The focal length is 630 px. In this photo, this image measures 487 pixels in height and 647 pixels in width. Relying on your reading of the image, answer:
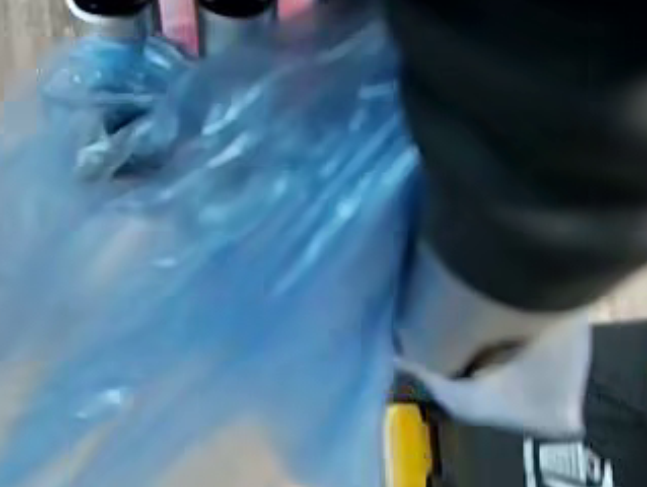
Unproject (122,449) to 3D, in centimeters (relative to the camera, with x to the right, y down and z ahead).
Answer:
(-3.1, 3.2, 10.1)

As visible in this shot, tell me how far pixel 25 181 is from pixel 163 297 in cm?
4.0

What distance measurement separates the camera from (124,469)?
10.6cm

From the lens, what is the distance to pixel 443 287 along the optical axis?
0.10 metres

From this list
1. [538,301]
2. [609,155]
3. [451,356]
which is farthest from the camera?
[451,356]

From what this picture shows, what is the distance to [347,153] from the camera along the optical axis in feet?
0.33

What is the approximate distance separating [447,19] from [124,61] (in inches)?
3.10

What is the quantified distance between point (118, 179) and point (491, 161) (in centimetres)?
6.7

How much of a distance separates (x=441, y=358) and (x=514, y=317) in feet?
0.08

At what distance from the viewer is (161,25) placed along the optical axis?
11.7 centimetres

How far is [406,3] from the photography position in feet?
0.21

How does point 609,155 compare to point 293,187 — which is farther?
point 293,187

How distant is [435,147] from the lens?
0.07 m

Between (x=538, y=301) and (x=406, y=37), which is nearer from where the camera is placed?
(x=406, y=37)

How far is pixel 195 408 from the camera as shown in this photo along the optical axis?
100mm

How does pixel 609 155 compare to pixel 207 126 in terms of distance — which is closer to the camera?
pixel 609 155

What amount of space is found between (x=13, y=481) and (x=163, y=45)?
0.08 meters

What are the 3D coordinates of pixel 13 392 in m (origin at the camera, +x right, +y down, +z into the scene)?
(-0.053, 0.026, 0.112)

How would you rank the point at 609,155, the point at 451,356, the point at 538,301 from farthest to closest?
the point at 451,356 → the point at 538,301 → the point at 609,155

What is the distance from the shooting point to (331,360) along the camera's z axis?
10.6cm

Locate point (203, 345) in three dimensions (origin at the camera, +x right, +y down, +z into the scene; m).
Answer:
(-0.018, 0.016, 0.098)

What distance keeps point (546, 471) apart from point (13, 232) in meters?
0.70

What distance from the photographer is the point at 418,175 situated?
0.302 ft
